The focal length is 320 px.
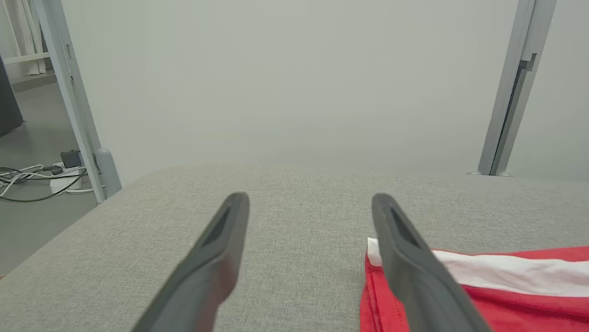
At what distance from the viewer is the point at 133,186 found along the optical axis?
0.49 metres

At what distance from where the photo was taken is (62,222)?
111.0 cm

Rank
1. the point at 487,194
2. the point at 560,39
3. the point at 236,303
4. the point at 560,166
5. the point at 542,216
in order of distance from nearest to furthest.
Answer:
the point at 236,303 < the point at 542,216 < the point at 487,194 < the point at 560,39 < the point at 560,166

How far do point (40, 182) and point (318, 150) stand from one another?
1.23 metres

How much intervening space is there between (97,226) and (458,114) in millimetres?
685

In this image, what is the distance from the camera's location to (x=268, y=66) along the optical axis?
2.424ft

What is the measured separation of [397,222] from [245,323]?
191 mm

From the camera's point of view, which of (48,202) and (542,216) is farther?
(48,202)

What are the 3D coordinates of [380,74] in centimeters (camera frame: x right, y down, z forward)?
(18.5, -19.6, 69.2)

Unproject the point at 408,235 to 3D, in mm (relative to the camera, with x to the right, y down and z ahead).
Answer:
(30, 18, 83)

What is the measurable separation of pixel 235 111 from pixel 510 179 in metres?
0.60

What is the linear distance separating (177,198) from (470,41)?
0.61m

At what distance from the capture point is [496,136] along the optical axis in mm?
699

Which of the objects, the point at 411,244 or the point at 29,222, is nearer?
the point at 411,244

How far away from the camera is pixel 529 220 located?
1.072ft

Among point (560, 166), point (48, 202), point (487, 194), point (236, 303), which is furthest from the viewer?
point (48, 202)

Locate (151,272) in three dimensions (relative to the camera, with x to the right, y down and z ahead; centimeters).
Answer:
(-12.7, 9.5, 29.3)

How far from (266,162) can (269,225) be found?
19.78 inches

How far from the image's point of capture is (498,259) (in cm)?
22.0

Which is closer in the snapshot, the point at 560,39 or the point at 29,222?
the point at 560,39

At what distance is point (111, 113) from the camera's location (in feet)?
2.90

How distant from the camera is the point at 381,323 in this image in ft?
0.69

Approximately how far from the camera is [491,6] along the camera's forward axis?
23.49 inches
